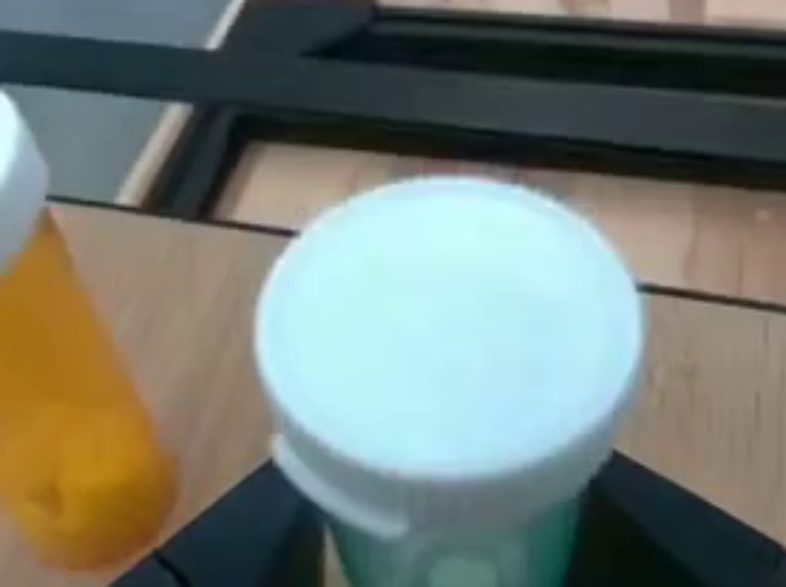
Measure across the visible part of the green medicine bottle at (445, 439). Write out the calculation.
True span ≈ 2.2 cm
Edge pixels: (262, 382), (587, 484)
Span in pixels = √((587 − 262)² + (484 − 382)²) = 341 px
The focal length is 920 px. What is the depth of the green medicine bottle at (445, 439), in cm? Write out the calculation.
Distance = focal length × true span ÷ span in pixels = 920 × 2.2 ÷ 341 = 5.9 cm
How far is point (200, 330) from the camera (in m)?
0.137
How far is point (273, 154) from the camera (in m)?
0.378
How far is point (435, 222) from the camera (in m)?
0.063
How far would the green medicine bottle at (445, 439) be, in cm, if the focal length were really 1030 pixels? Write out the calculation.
Distance = focal length × true span ÷ span in pixels = 1030 × 2.2 ÷ 341 = 6.6 cm
